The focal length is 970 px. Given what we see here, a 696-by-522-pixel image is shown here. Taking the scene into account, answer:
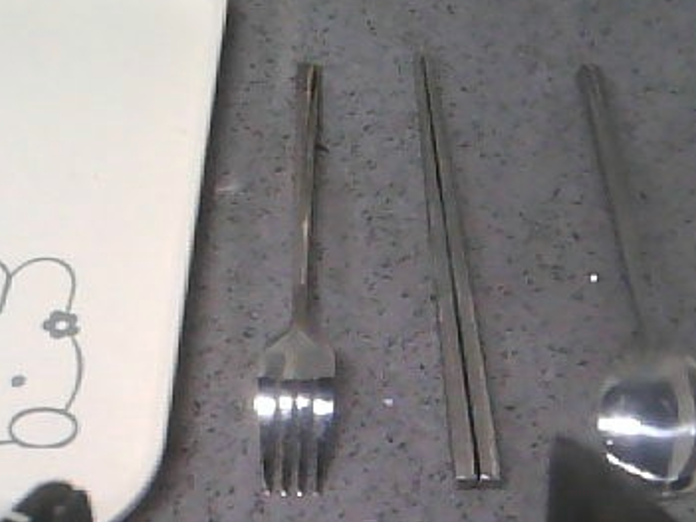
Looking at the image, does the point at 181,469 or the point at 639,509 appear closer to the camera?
the point at 639,509

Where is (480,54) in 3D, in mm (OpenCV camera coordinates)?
(54, -84, 405)

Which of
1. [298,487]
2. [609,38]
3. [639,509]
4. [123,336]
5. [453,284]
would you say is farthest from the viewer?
[609,38]

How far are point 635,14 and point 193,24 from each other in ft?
0.612

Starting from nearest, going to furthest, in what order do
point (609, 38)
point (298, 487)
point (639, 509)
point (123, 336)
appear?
point (639, 509)
point (298, 487)
point (123, 336)
point (609, 38)

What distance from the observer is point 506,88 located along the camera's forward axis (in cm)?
39.3

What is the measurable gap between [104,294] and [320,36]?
0.152 m

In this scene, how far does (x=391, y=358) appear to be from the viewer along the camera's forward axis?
0.315 meters

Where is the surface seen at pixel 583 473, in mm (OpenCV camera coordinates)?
(27, 24, 111)

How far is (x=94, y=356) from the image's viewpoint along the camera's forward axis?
308 mm

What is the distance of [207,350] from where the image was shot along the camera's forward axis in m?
0.314

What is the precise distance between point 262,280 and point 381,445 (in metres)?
0.072

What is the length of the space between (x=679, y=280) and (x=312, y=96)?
153 millimetres

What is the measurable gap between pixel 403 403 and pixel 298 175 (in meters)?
0.100

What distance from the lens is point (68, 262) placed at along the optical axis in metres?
0.330

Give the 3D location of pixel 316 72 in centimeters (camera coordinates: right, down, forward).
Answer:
(-1.3, -7.6, 39.4)

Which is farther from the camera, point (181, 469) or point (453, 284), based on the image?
point (453, 284)

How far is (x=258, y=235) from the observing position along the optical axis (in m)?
0.343

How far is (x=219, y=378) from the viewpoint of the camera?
308mm

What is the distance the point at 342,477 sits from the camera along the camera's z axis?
0.290 metres

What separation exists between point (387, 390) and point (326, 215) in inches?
2.91

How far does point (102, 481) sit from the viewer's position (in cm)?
28.2

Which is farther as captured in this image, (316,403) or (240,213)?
(240,213)
